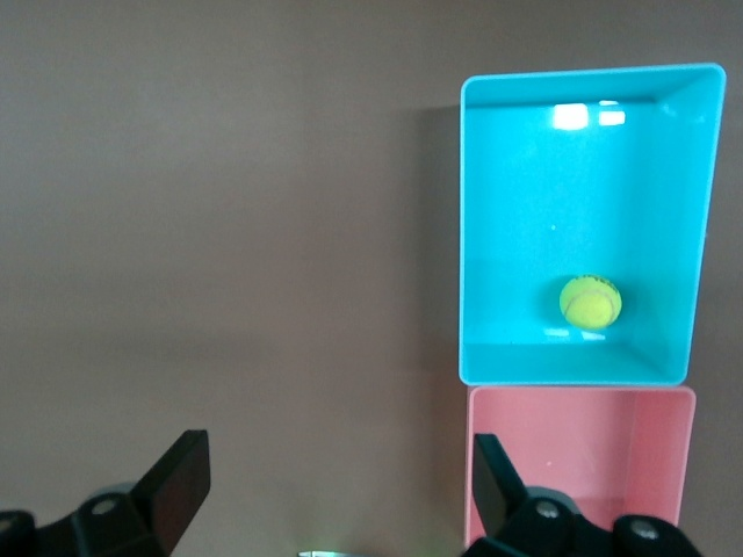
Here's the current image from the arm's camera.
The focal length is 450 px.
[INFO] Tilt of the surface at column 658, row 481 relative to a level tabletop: 85°
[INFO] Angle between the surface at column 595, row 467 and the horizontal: 1°
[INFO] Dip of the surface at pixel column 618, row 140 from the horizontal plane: 1°
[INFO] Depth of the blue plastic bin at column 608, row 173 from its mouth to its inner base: 9.2 centimeters
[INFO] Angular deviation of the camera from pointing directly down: 13°
